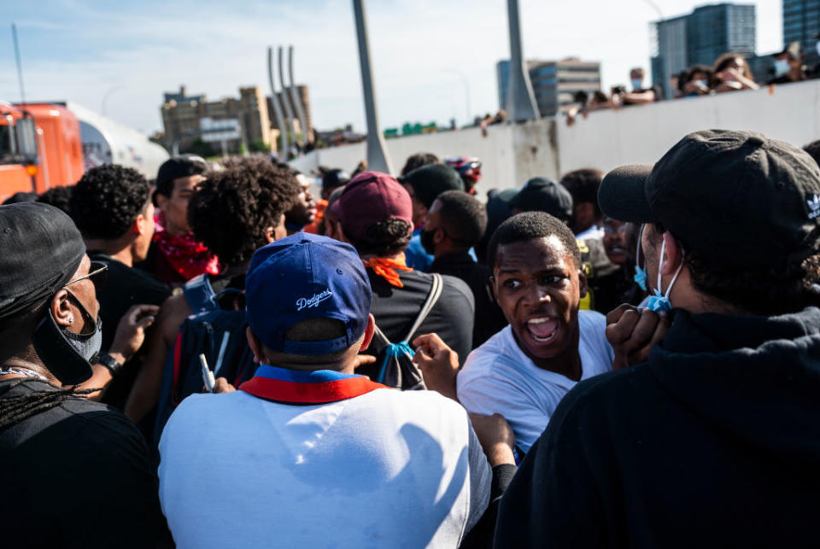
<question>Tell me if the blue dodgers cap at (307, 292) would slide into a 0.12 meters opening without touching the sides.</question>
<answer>Nope</answer>
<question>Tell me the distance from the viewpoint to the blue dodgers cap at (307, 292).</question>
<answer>That's 1.21 meters.</answer>
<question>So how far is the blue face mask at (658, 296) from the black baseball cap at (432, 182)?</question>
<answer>Looks like 1.86 meters.</answer>
